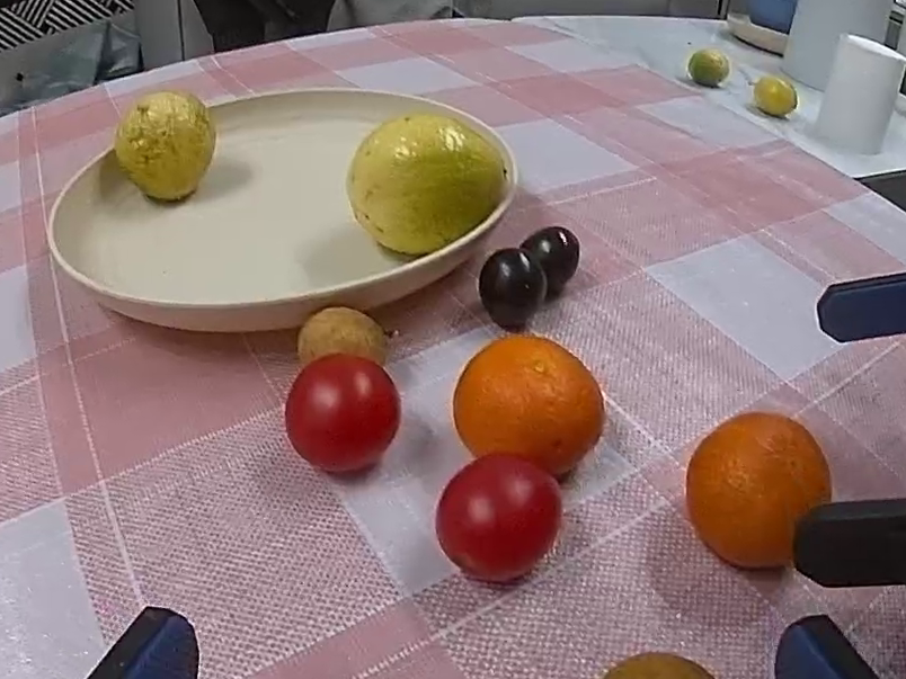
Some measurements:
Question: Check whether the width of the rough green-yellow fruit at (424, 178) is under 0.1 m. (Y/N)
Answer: Y

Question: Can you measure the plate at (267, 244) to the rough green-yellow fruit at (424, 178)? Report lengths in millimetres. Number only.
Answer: 94

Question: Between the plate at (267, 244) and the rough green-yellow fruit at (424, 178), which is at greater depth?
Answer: plate

